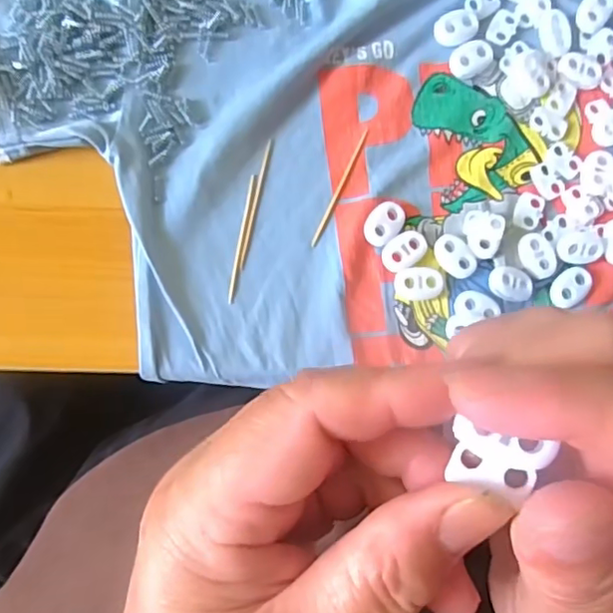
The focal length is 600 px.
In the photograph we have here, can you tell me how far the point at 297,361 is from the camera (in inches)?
10.58

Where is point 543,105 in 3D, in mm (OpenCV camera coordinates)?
(118, -98, 306)

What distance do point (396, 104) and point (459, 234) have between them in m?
0.070

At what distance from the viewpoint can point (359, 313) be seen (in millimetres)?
275

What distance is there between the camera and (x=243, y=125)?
27.9cm

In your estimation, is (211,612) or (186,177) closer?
(211,612)

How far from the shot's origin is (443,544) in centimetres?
12.4

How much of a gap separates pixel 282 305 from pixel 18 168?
13.1 centimetres

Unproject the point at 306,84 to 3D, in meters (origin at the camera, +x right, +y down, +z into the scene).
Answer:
(0.000, -0.102, 0.291)

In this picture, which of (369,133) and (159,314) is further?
(369,133)

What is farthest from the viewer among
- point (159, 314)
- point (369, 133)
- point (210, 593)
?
point (369, 133)

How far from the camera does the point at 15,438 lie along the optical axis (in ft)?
0.985

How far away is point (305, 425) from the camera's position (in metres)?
0.122

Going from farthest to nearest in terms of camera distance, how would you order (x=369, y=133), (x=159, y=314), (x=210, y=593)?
(x=369, y=133) > (x=159, y=314) > (x=210, y=593)

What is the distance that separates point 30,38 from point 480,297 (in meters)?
0.232

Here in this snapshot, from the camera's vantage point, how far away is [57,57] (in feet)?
0.911

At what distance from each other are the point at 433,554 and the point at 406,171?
0.204 meters

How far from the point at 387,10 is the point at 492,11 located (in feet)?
0.188

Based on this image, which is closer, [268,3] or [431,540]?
[431,540]

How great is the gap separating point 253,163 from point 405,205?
7.3cm

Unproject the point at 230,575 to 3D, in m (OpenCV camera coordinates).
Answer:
(-0.016, 0.057, 0.122)

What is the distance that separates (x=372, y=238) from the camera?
27.9 centimetres

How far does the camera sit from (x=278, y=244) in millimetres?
278
